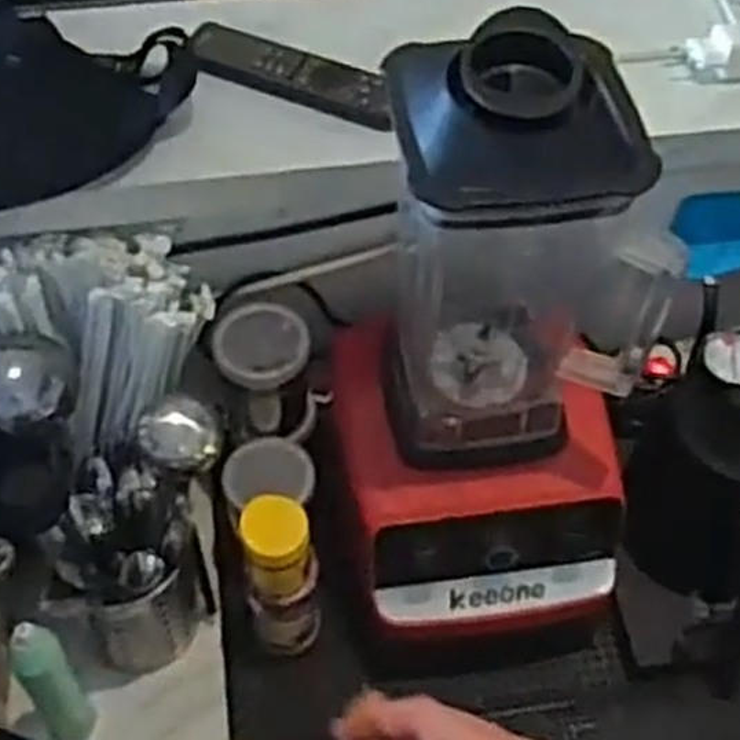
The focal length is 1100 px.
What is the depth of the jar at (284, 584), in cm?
78.6
